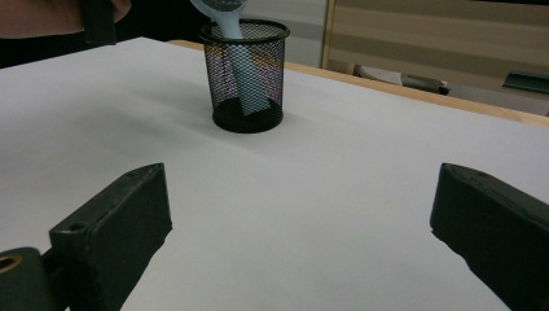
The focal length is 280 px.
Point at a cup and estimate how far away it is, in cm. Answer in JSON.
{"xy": [223, 71], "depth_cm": 26.9}
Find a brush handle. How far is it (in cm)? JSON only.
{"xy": [250, 83], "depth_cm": 27.4}
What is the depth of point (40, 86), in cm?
39.5
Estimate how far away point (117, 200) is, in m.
0.067
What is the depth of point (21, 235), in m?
0.190
